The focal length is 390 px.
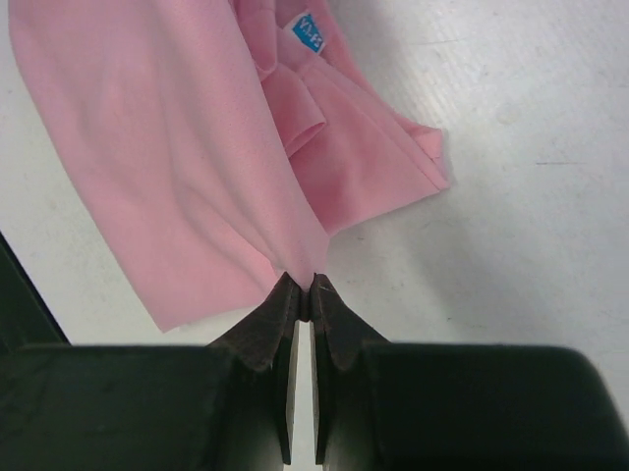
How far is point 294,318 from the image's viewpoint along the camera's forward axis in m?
0.109

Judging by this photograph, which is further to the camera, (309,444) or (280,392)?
(309,444)

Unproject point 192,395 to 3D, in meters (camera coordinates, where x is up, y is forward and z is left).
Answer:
(-0.013, 0.031, 0.010)

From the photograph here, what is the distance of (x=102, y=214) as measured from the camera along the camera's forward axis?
0.253 meters

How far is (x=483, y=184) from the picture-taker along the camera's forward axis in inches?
8.14

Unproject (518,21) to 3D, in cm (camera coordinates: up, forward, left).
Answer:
(10.5, 18.7, -10.1)

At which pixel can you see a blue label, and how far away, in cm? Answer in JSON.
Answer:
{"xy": [308, 31], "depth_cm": 21.1}

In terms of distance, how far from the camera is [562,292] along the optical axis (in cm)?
20.6

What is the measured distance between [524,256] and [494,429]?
0.673 ft

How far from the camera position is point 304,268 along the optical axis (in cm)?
14.1

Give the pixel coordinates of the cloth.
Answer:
(178, 146)

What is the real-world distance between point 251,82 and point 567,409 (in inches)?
4.75

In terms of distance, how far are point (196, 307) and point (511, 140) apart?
21.9 centimetres

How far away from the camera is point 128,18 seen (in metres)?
0.207

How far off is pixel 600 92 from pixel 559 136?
2.5cm

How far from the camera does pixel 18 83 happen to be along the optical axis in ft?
0.949

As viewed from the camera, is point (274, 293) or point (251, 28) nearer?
point (274, 293)

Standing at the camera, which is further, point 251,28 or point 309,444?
point 309,444

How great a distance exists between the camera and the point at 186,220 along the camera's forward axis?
23.5 cm
